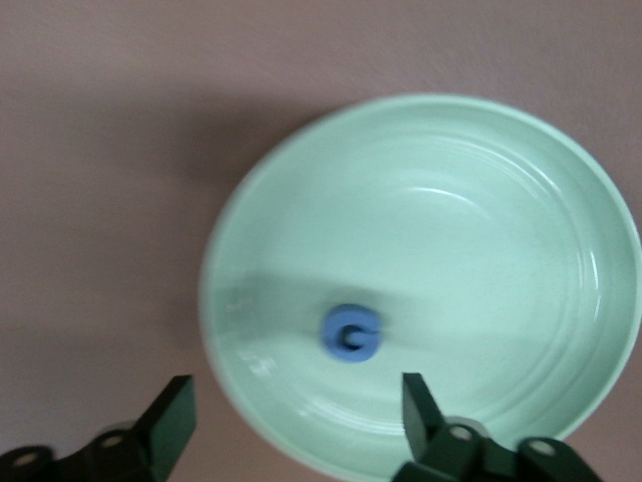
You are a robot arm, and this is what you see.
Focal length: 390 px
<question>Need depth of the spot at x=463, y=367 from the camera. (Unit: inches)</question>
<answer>approx. 8.2 inches</answer>
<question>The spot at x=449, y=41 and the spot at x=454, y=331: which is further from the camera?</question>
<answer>the spot at x=454, y=331</answer>
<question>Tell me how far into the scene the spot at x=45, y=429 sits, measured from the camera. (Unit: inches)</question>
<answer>approx. 9.5 inches</answer>
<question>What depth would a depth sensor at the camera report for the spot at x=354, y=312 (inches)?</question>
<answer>approx. 7.9 inches</answer>
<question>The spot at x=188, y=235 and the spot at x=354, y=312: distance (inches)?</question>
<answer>approx. 3.7 inches</answer>
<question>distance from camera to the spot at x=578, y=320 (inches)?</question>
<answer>approx. 7.5 inches</answer>
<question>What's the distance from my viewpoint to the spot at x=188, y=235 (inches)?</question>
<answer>approx. 7.8 inches</answer>
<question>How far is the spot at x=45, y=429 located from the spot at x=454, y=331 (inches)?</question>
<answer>approx. 10.1 inches</answer>
